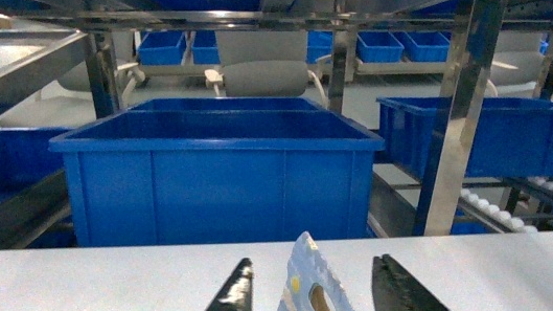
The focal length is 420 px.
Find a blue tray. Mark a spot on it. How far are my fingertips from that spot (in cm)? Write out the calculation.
Where the fingertips would meet: at (317, 272), depth ≈ 10.0 cm
Blue tray: at (279, 169), depth ≈ 60.2 cm
Ahead = object depth - fingertip depth = 60.2 - 10.0 = 50.2 cm
Right of the fingertips ≈ -1.0 cm
Down from the fingertips ≈ -3.4 cm
Straight-line distance = √(ahead² + right² + down²) = √(50.2² + (-1.0)² + (-3.4)²) = 50.3 cm
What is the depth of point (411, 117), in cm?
100.5
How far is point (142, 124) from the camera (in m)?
0.901
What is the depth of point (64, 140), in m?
0.569
